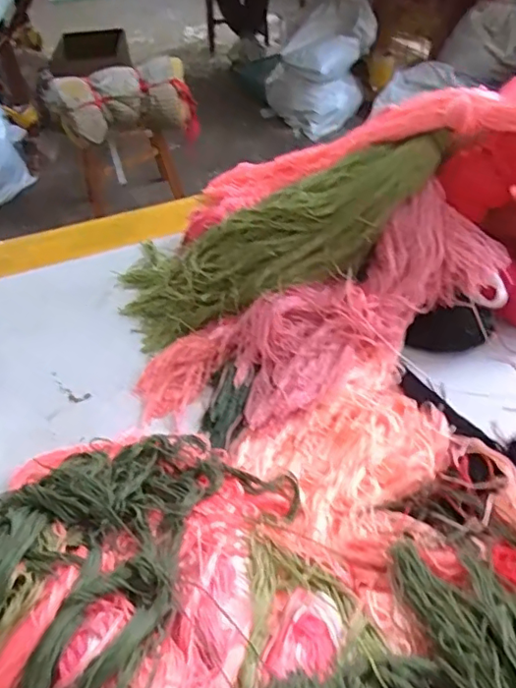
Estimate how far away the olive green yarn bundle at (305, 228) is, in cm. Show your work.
Edges: (123, 307), (441, 163)
True size ~ 35.9 cm
Apparent size = sqrt((441 - 123)**2 + (307 - 163)**2) = 349 px
Focal length ~ 550 px
Depth = focal length * true size / apparent size = 550 * 35.9 / 349 = 56.6 cm
